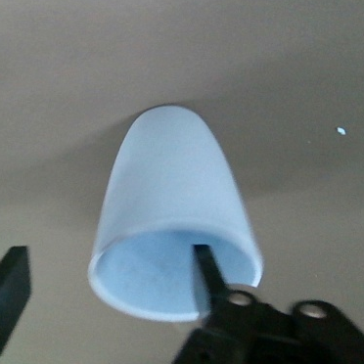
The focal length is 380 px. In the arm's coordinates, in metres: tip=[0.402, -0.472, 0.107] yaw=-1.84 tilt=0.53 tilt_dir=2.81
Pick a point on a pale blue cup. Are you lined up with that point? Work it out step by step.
Pale blue cup: pixel (171, 199)
Where the gripper would land: (121, 163)
Offset right in the picture ~ 0.027 m
Offset up in the picture ~ 0.023 m (measured parallel to the ground, though from here the point appears below the landing spot)
Picture right, in the arm's axes = (cos(yaw), sin(yaw)) = (cos(-1.84), sin(-1.84)) = (-0.266, -0.964)
Picture up, in the arm's axes = (-sin(yaw), cos(yaw)) = (0.964, -0.266)
Move = offset right * picture right + offset up * picture up = 0.027 * (-0.266, -0.964) + 0.023 * (0.964, -0.266) = (0.015, -0.032) m
Target = tip + move = (0.402, -0.472) + (0.015, -0.032) = (0.417, -0.504) m
Distance to move = sqrt(0.015**2 + (-0.032)**2) = 0.035 m
Lined up (within 0.02 m)? 0.035 >= 0.02, so no
